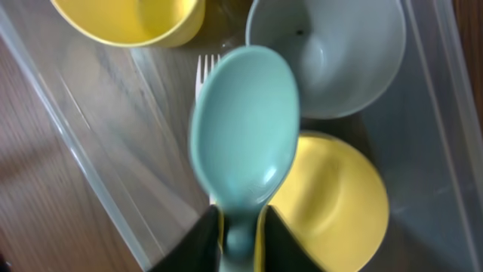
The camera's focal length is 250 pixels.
Q: Robot, how far forward along the gripper's axis is the yellow bowl at 171,14 from your fingertips?
A) 0.147 meters
B) 0.092 meters
A: A
Q: Should the hand be moved left or right to match up with the yellow bowl at 171,14?
A) right
B) left
A: B
Q: Determine, in the wrist camera frame, whether the TCP must shift up or down to point straight at the yellow bowl at 171,14.
A) up
B) down
A: A
